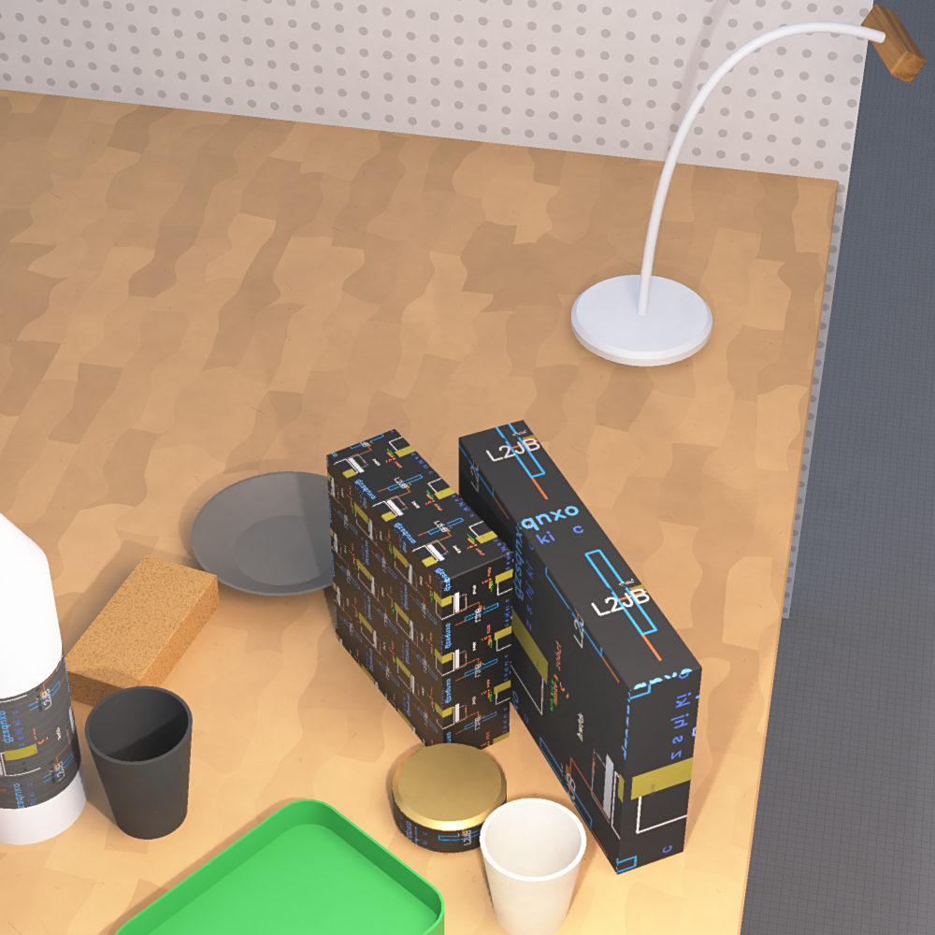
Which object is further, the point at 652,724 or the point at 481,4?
the point at 481,4

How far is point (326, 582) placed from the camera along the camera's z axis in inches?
69.40

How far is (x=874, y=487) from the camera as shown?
9.446 feet

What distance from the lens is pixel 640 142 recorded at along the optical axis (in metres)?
2.288

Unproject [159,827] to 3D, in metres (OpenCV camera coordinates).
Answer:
(-0.227, 0.266, 1.569)

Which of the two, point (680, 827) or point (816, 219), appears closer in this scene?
point (680, 827)

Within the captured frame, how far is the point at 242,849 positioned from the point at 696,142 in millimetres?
1042

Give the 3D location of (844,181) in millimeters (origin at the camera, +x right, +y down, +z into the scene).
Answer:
(402, -305, 2268)

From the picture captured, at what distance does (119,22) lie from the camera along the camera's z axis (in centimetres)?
232.5

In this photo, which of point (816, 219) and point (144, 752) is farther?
point (816, 219)

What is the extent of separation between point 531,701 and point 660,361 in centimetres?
48.7

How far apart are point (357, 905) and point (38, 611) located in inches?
12.34

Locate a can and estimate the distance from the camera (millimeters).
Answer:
(447, 797), 1563 millimeters

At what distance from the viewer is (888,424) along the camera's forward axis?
117.41 inches

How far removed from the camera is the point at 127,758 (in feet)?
5.226

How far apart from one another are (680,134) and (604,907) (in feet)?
2.430

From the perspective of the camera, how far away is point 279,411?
1.965 metres

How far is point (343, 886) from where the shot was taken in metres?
1.540
